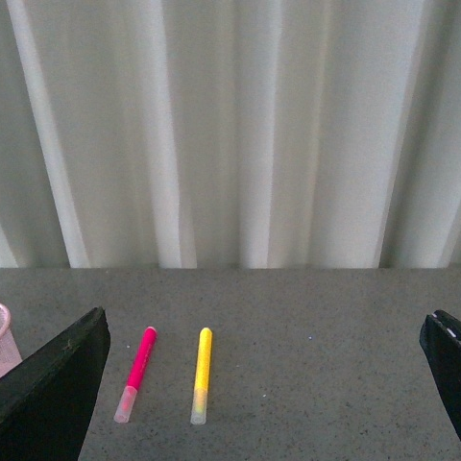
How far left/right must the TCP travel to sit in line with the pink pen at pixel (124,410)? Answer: The off-center distance of the pink pen at pixel (124,410) from the gripper centerline is 11.8cm left.
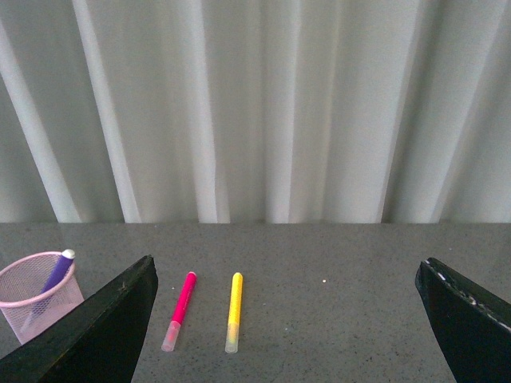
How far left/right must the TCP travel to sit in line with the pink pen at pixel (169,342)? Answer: The off-center distance of the pink pen at pixel (169,342) from the gripper centerline is 11.8cm left.
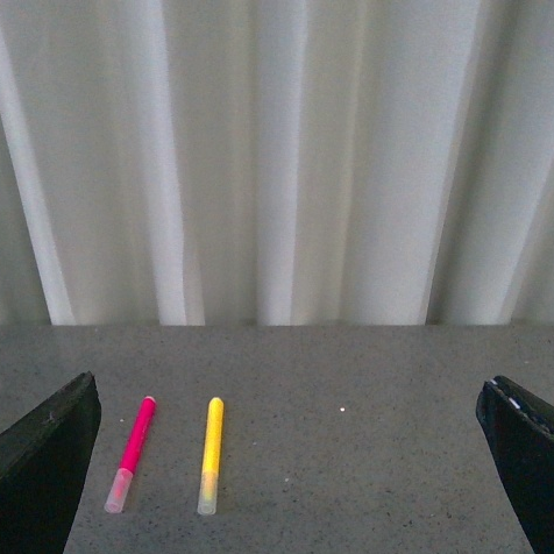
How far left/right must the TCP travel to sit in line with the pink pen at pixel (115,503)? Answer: The off-center distance of the pink pen at pixel (115,503) from the gripper centerline is 11.9cm left.
